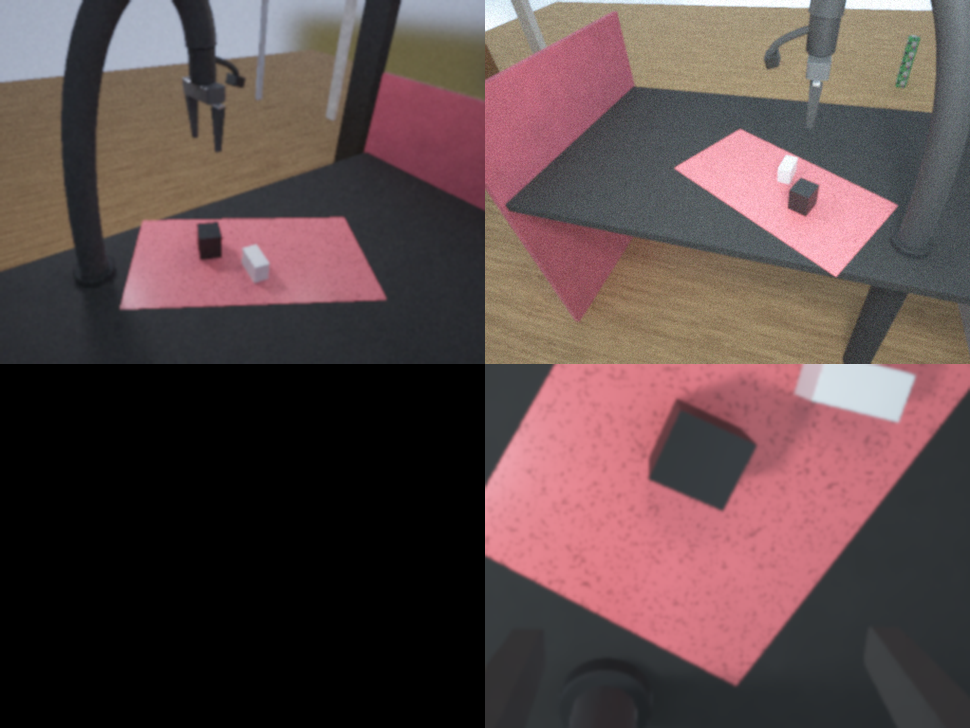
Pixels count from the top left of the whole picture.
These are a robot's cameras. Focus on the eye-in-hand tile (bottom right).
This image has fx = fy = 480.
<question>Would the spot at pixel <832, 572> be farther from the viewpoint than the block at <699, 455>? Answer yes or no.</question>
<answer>Yes.</answer>
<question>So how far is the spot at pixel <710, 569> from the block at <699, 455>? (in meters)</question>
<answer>0.142</answer>
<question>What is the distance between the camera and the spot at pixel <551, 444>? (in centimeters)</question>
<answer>37.9</answer>
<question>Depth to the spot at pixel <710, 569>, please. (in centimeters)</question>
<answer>44.8</answer>
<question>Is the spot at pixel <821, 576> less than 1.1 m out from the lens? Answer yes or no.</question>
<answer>Yes.</answer>
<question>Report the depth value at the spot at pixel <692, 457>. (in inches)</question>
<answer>13.1</answer>
